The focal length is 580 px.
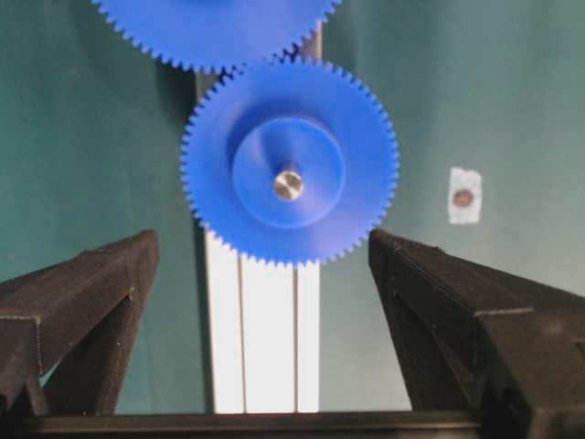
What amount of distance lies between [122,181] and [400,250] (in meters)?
0.224

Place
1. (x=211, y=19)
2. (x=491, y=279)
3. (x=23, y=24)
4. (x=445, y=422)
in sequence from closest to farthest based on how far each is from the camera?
(x=445, y=422), (x=491, y=279), (x=211, y=19), (x=23, y=24)

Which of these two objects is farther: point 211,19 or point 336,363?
point 336,363

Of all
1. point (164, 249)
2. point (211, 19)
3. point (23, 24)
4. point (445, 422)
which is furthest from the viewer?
point (164, 249)

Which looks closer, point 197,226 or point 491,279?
point 491,279

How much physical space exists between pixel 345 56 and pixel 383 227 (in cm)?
9.8

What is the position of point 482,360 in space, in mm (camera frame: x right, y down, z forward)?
(33, 24, 95)

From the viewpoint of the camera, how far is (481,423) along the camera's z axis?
9.5 centimetres

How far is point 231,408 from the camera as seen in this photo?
0.341 metres

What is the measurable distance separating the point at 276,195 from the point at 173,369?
162mm

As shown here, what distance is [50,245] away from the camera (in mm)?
339

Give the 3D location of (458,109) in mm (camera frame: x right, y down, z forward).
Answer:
(94, -57, 310)

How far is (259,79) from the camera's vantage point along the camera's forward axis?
10.11 inches

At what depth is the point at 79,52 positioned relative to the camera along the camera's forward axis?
0.994 ft

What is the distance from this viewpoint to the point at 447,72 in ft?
0.997

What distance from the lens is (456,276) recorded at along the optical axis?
0.117m

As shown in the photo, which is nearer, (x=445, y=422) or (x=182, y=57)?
(x=445, y=422)

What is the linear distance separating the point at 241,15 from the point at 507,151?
16.4cm

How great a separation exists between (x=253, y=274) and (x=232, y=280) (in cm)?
1.2

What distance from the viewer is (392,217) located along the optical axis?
0.331 m

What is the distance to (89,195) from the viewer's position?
32.9cm

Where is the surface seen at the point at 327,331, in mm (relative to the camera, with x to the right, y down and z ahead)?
(28, 71, 354)
